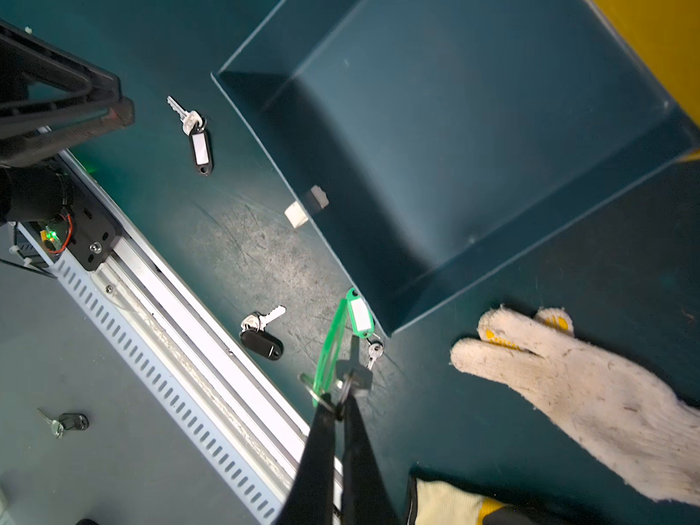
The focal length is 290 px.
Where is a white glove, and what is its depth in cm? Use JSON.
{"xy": [673, 449], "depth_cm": 23.8}
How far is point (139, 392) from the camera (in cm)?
36.9
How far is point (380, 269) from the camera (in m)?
0.279
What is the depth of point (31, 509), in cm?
42.7
